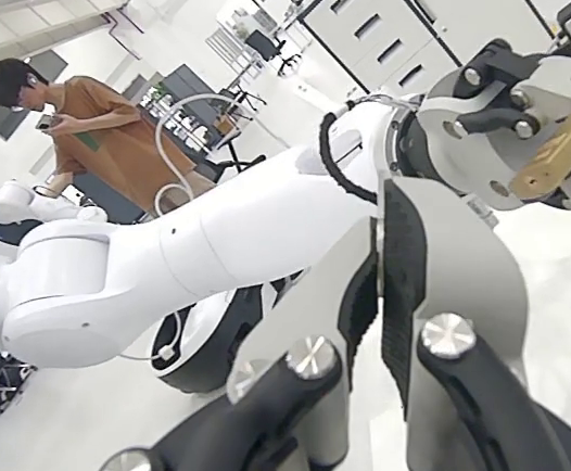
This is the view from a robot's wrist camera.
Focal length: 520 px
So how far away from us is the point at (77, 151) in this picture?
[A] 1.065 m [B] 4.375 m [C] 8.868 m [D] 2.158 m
[D] 2.158 m
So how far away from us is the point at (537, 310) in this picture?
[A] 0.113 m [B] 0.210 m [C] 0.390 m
[C] 0.390 m
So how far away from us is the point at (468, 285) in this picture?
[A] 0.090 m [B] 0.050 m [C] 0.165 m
[A] 0.090 m
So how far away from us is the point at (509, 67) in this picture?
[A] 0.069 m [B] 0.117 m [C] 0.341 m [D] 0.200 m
[D] 0.200 m
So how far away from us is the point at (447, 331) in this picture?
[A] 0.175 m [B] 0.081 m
[B] 0.081 m
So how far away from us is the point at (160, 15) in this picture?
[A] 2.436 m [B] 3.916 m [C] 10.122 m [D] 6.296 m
[D] 6.296 m
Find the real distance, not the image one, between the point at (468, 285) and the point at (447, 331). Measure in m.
0.013 m.
